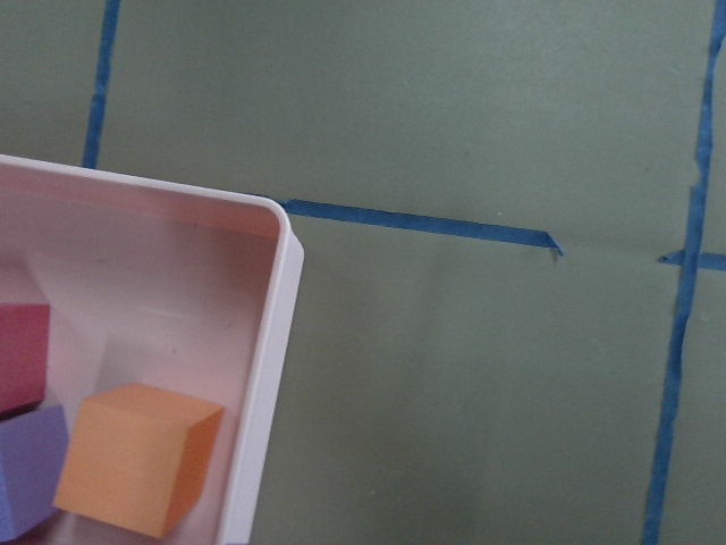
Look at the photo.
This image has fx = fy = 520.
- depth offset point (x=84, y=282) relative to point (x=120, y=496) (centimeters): 6.7
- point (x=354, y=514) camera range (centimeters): 33.5
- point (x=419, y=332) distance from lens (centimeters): 33.8
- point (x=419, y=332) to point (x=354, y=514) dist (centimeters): 12.4
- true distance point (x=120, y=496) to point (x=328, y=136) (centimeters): 24.4
